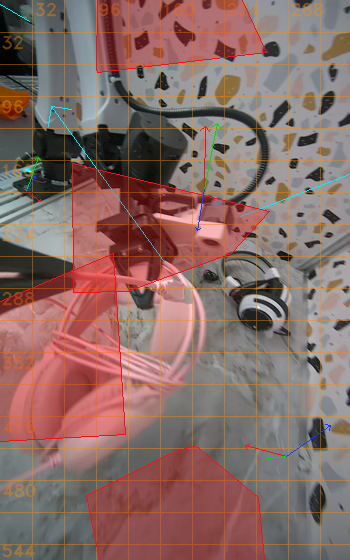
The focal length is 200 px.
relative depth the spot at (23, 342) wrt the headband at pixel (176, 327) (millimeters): 116
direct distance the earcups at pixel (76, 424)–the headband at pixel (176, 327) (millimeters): 110
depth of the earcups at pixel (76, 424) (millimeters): 160
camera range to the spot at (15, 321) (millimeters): 324
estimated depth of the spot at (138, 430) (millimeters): 169
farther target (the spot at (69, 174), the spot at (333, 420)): spot at (69, 174)
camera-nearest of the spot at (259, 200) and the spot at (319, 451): spot at (319, 451)
